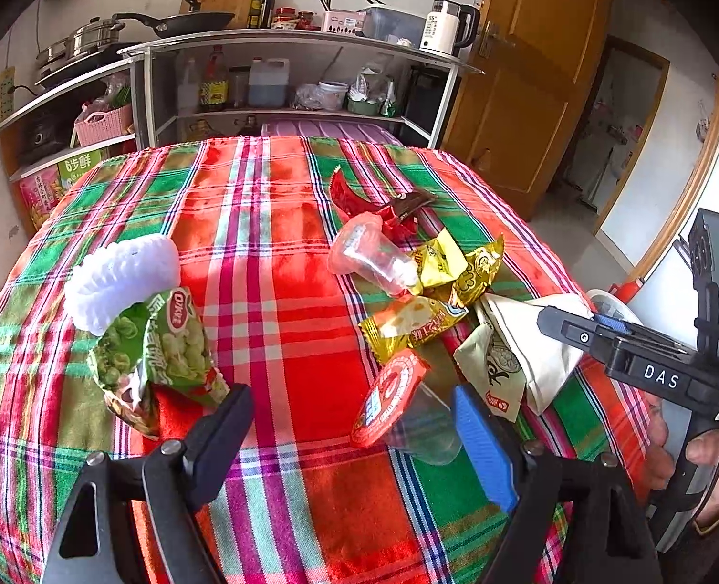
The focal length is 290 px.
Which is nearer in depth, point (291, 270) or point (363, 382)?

point (363, 382)

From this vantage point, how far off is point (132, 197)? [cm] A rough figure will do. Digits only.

22

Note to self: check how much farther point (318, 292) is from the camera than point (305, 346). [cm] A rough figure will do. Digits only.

3

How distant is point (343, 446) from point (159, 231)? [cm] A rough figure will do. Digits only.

21

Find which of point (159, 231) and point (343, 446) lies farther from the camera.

point (159, 231)

